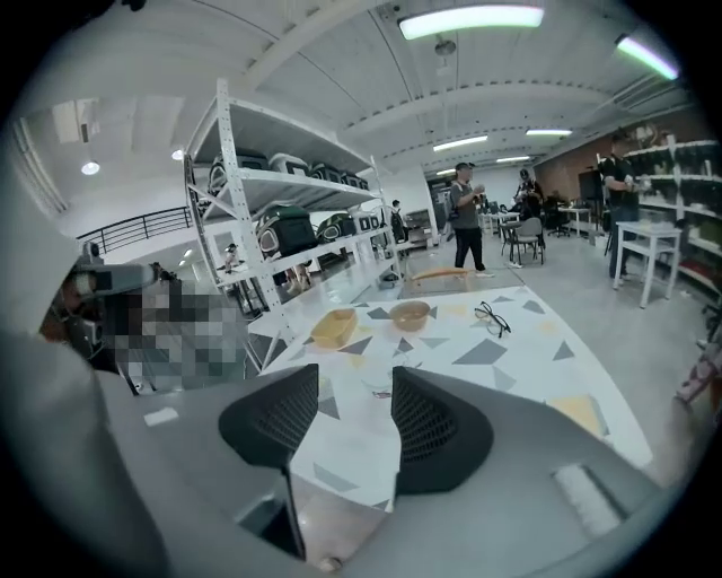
| pixel column 490, row 282 depth estimate | 202 cm |
| d_depth(pixel column 392, row 296, pixel column 371, row 376) | 174 cm |
| measured depth of pixel column 256, row 157 | 71 cm |
| viewer distance to pixel column 386, row 386 | 30 cm |
| pixel column 464, row 239 distance from lens | 226 cm |
| pixel column 495, row 253 depth | 295 cm |
